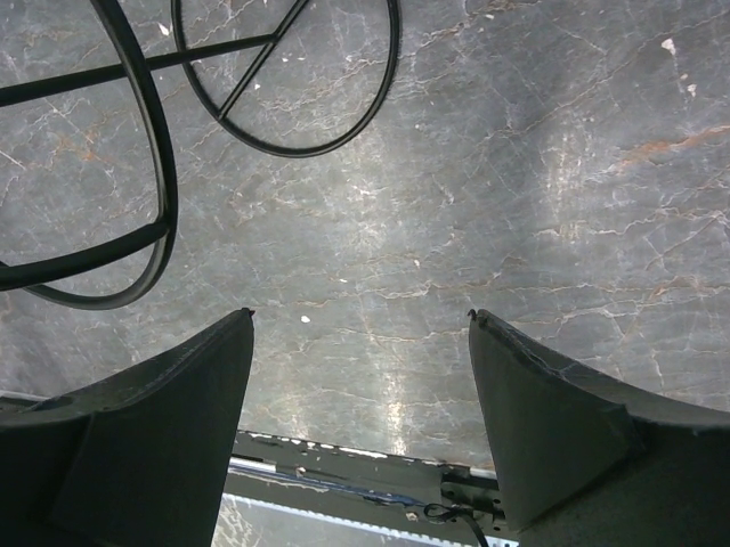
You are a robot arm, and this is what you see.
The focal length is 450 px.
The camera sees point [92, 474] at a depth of 6.2 centimetres.
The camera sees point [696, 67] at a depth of 21.2 centimetres.
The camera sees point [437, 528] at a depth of 44.5 centimetres.
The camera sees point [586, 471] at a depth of 7.2 centimetres.
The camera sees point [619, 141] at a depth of 23.6 centimetres.
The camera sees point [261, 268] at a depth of 35.5 centimetres.
